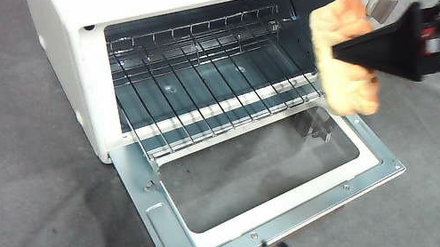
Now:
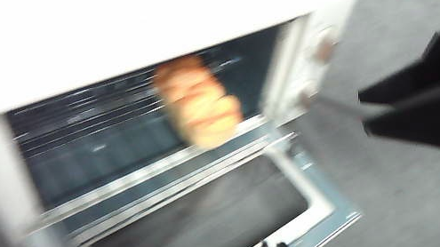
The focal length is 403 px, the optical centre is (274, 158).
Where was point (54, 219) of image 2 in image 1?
[134, 138]
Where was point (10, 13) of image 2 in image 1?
out of view
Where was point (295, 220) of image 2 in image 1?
[344, 166]
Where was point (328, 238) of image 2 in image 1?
[375, 184]
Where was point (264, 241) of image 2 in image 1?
[315, 179]
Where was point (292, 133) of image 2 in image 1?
hidden
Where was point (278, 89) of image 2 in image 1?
hidden
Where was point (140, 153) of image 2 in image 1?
[205, 95]
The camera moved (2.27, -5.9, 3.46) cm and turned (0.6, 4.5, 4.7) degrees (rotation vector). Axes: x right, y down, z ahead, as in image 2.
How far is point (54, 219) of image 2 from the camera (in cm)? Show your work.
Same point in image 1: (134, 138)
Lens distortion: small
Corrected for the turn = (134, 138) rotated by (-0.6, -4.5, -4.7) degrees = (96, 155)
Disparity in y = 155 − 219 = -64 px
Pixels from centre = 155 − 158 = -3 px
Depth = (focal length × move down − pixels from centre × move ahead) / disparity = (403 × (-5.9) − (-3) × 3.46) / (-64) = (-2377.7 − (-10.38)) / (-64) = -2367.32 / (-64) = 37.0 cm
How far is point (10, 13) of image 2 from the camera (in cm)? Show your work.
Same point in image 1: out of view, so can't triangulate
Estimated depth ≈ 28.8 cm
